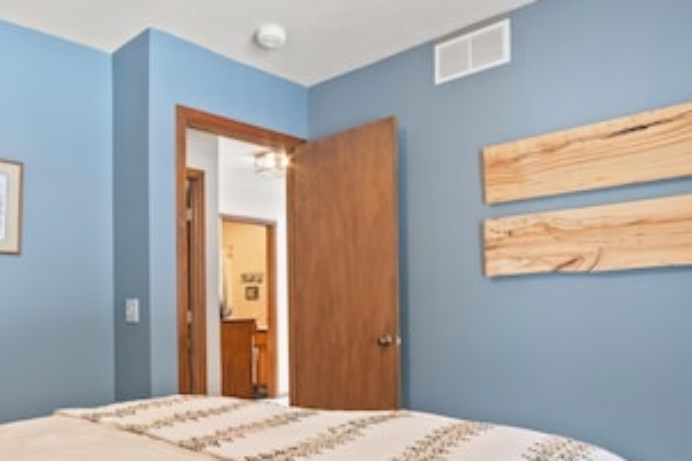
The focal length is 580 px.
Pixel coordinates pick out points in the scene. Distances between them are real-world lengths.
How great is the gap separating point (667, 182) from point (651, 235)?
8.3 inches

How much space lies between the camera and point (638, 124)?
2392mm

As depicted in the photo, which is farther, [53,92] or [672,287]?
[53,92]

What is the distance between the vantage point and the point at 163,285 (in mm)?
2869

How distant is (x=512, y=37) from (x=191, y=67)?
1.60 metres

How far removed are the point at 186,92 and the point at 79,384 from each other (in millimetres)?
1594

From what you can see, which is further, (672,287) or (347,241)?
(347,241)

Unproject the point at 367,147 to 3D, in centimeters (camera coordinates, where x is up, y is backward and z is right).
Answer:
(42, -321, 11)

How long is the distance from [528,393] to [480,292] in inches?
20.7

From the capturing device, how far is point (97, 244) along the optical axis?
3.07 metres

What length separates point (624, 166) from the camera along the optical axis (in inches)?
94.3

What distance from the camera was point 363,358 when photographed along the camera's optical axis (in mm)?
3064

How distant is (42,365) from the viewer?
9.12 feet

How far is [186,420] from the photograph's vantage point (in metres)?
1.51

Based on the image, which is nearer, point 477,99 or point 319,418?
point 319,418

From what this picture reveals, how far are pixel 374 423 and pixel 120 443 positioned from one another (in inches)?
24.3

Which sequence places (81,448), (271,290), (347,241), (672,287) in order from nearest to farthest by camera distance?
(81,448) < (672,287) < (347,241) < (271,290)

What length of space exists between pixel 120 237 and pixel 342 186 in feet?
4.01

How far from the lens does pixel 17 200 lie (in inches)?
110

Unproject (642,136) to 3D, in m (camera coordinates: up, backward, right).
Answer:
(0.35, -2.37, 1.17)

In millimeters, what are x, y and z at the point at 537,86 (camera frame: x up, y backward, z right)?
(626, -2738, 862)

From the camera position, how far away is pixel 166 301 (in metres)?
2.86

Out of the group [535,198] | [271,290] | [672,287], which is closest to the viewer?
[672,287]
